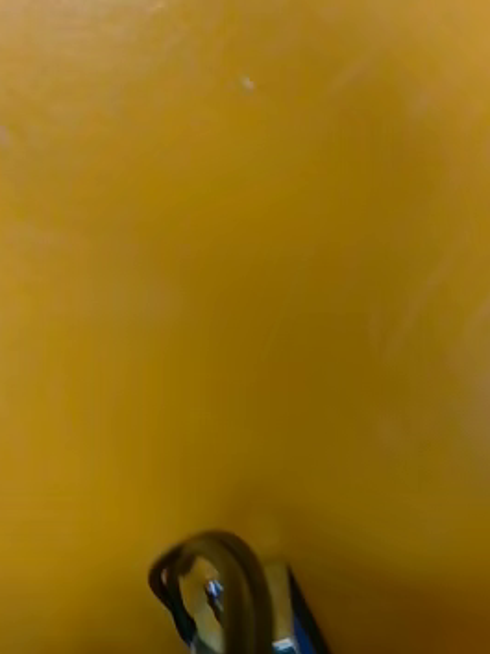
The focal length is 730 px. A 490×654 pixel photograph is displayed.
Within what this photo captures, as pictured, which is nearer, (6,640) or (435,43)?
(435,43)

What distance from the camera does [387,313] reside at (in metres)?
0.088

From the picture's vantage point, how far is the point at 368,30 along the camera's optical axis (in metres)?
0.076

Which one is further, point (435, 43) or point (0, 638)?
point (0, 638)

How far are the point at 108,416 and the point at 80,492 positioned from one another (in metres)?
0.012

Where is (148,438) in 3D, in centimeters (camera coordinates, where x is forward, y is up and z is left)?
(9.3, -1.4, 1.2)

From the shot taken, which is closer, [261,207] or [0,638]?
[261,207]

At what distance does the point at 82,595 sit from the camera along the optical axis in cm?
10.2

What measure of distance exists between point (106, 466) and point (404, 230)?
0.048m

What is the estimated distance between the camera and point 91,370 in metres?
0.089

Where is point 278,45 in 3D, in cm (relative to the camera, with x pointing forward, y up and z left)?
(7.6, 2.9, -0.3)

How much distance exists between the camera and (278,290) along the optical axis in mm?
86

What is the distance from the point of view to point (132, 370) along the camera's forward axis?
0.292 feet

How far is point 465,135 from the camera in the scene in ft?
0.264

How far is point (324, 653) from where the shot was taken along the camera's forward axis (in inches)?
4.05

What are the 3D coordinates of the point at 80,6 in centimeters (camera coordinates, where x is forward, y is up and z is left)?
(7.4, 3.2, 1.6)

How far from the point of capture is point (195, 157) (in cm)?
8.0

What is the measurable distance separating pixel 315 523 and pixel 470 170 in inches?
1.98

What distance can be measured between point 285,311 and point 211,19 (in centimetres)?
3.3

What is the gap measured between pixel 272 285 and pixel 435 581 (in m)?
0.051
